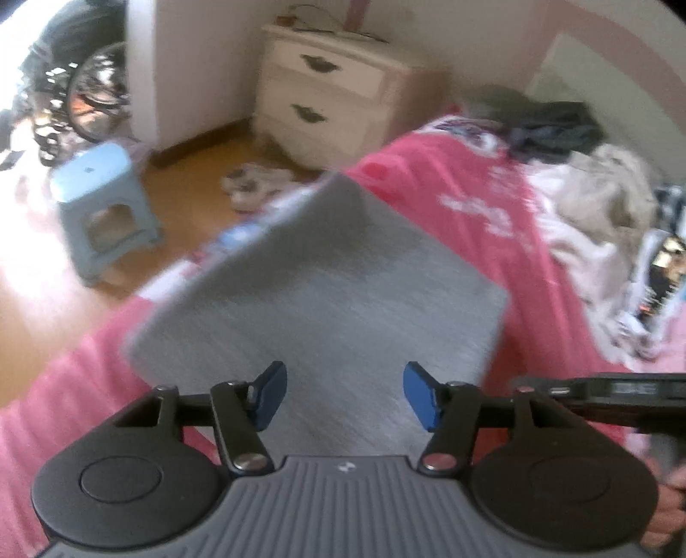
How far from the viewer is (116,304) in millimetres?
710

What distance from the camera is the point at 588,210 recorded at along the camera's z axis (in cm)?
37.9

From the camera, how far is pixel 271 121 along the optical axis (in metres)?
1.040

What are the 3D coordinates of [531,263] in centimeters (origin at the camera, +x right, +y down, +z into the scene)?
(26.0, -4.7, 40.4)

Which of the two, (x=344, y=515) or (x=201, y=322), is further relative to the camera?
(x=201, y=322)

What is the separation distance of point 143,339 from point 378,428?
0.162 meters

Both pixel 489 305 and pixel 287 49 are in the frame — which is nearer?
pixel 489 305

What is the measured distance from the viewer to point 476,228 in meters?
0.405

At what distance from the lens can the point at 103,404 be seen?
17.7 cm

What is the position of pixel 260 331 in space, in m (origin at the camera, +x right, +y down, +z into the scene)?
(-0.057, 0.022, 0.205)

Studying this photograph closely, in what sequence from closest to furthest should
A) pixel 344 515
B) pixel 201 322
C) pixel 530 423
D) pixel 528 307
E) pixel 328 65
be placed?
pixel 344 515
pixel 530 423
pixel 201 322
pixel 528 307
pixel 328 65

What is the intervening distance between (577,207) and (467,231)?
0.205 m

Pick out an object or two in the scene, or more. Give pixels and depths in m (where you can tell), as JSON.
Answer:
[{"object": "cream nightstand", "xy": [330, 103], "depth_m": 0.869}, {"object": "pink flowered bedspread", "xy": [463, 193], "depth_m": 0.445}, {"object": "blue stool", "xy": [101, 202], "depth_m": 0.615}, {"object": "grey garment", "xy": [326, 279], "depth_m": 0.240}, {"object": "wheelchair", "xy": [86, 95]}]

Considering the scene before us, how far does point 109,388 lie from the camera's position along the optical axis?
18.5cm

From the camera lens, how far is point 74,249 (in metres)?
0.622

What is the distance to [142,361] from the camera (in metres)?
0.174

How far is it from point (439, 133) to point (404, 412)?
566mm

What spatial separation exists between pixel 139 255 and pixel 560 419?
39.87 inches
